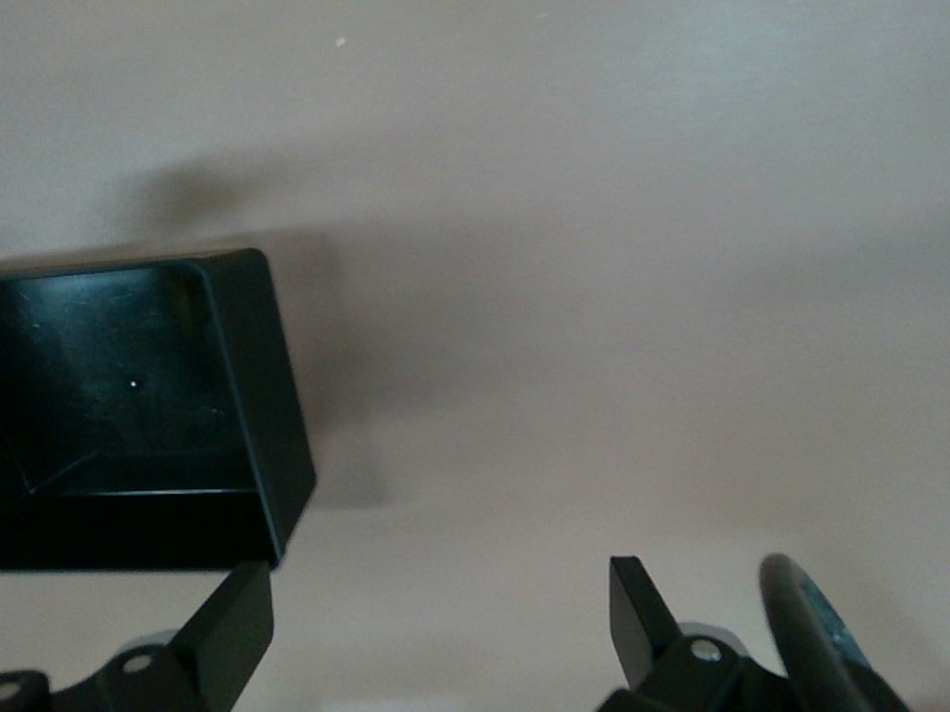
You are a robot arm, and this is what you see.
Q1. Specify the displacement of the fingertips to the box seen at [254, 401], resolved along the gripper's left-right, up-down and forward-back axes. Use centimetres.
A1. left by 14.1 cm, then up by 0.3 cm, then forward by 23.3 cm

